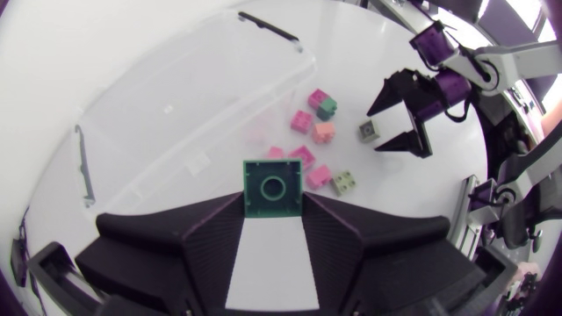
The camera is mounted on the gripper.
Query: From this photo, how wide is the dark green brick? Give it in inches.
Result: 1.2 in.
